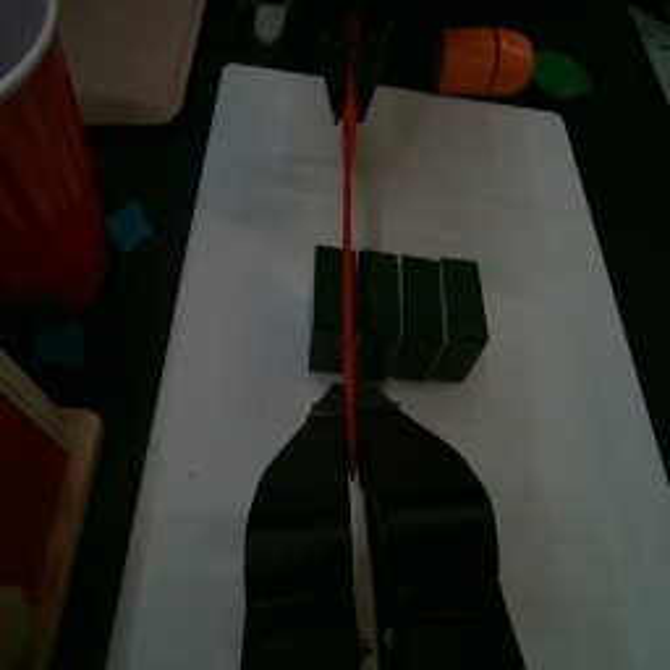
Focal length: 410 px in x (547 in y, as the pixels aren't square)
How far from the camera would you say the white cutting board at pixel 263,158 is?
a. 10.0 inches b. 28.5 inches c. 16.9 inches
a. 10.0 inches
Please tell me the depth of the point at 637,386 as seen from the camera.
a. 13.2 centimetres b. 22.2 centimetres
b. 22.2 centimetres
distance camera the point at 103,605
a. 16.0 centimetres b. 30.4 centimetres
a. 16.0 centimetres
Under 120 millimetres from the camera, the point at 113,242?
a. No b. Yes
a. No
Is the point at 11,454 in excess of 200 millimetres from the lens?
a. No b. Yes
a. No
